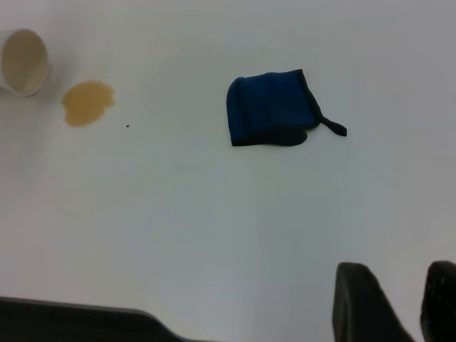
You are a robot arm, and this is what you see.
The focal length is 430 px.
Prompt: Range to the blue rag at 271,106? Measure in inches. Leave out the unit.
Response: 23.6

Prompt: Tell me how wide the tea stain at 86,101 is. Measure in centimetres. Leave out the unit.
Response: 6.9

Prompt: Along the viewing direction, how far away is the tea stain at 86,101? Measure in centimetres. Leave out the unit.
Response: 62.1

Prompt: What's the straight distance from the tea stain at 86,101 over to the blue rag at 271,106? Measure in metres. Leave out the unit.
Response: 0.263

